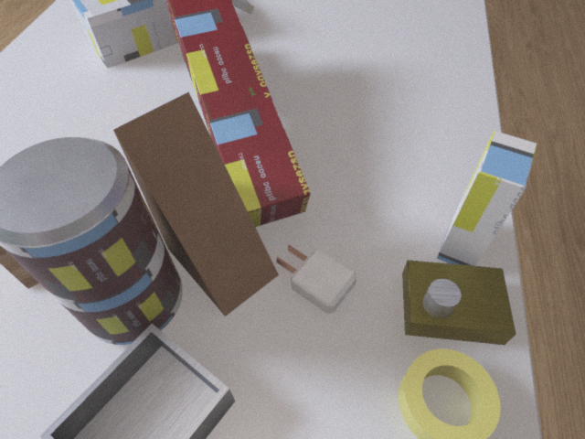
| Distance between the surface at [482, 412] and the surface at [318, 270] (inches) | 4.9 |
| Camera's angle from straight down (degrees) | 37 |
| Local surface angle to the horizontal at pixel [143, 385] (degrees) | 0 |
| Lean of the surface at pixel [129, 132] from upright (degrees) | 32 |
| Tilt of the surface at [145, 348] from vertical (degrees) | 0 |
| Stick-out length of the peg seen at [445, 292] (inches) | 0.6 |
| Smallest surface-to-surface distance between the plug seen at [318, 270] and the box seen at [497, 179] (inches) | 2.5 |
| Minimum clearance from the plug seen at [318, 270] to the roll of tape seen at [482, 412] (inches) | 2.2 |
